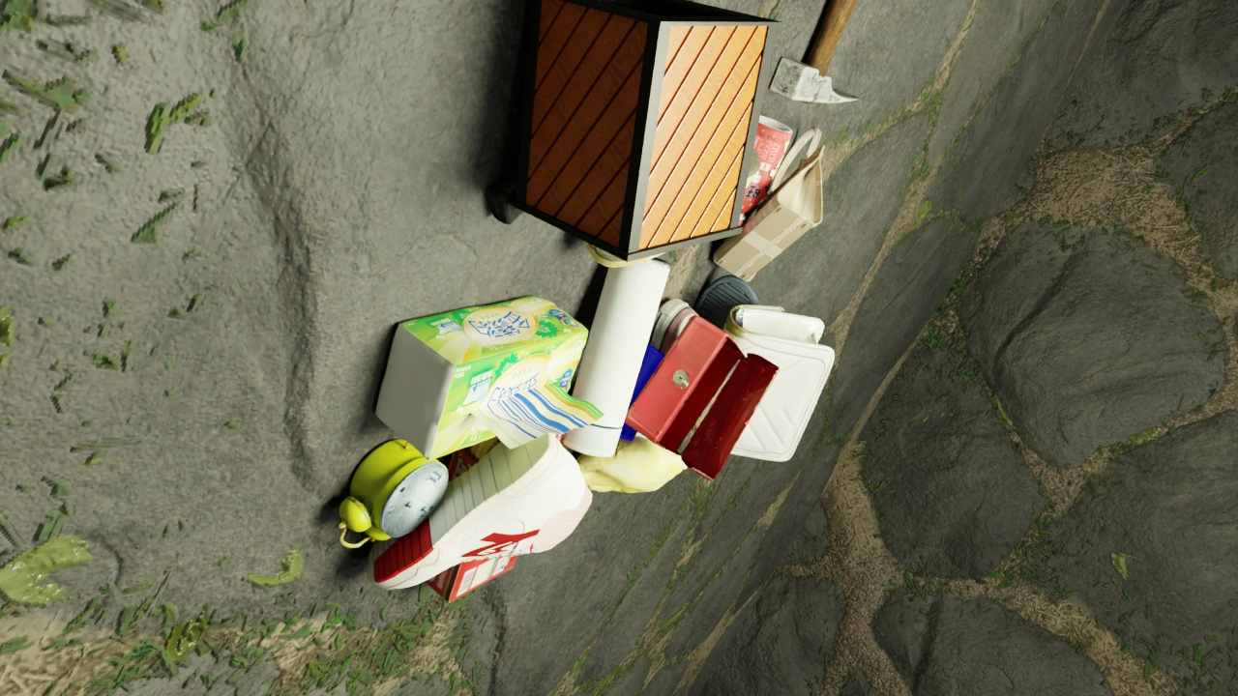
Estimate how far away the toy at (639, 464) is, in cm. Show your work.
Edge pixels: (589, 488), (680, 455)
Actual size across the line of sight ≈ 13.2 cm
Size in pixels = √((680 − 589)² + (488 − 455)²) = 97 px
Focal length ≈ 890 px
Depth = focal length × actual size / size in pixels = 890 × 13.2 / 97 = 121.1 cm
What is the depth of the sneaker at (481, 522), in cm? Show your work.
Edge pixels: (371, 553), (592, 494)
Actual size across the line of sight ≈ 22.8 cm
Size in pixels = √((592 − 371)² + (553 − 494)²) = 229 px
Depth = focal length × actual size / size in pixels = 890 × 22.8 / 229 = 88.6 cm
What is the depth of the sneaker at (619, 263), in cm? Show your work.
Edge pixels: (590, 256), (763, 165)
Actual size across the line of sight ≈ 21.0 cm
Size in pixels = √((763 − 590)² + (256 − 165)²) = 195 px
Depth = focal length × actual size / size in pixels = 890 × 21.0 / 195 = 95.8 cm
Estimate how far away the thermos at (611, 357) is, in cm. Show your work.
Edge pixels: (645, 259), (586, 455)
Actual size across the line of sight ≈ 22.9 cm
Size in pixels = √((645 − 586)² + (455 − 259)²) = 205 px
Depth = focal length × actual size / size in pixels = 890 × 22.9 / 205 = 99.4 cm
